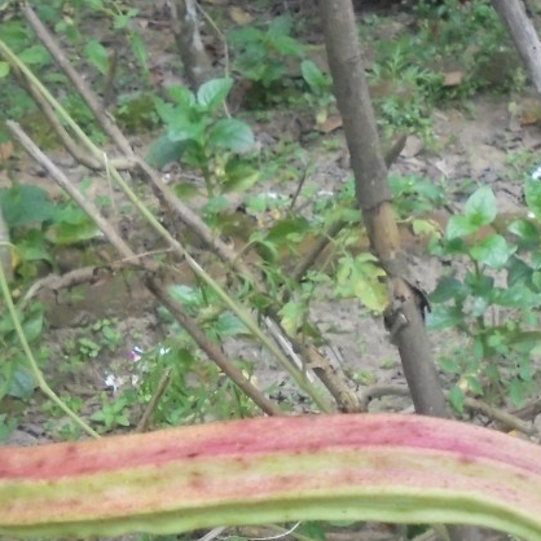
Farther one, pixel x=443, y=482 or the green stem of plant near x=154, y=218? the green stem of plant near x=154, y=218
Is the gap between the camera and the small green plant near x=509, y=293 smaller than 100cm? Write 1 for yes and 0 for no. 0
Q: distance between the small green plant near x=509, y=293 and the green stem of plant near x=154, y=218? 40.1cm
